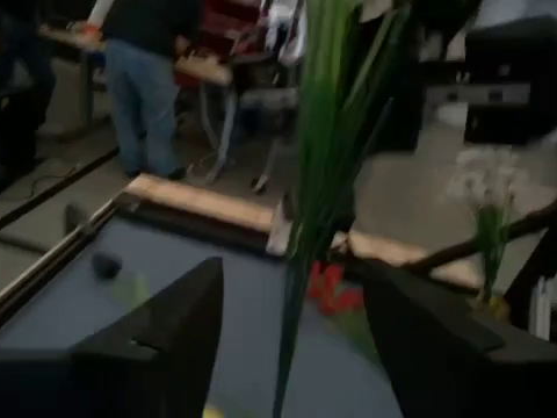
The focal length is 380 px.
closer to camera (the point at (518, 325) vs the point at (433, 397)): the point at (433, 397)
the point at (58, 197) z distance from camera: 220 centimetres
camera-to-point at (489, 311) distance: 55 centimetres
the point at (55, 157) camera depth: 263 centimetres
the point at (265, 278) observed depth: 63 centimetres
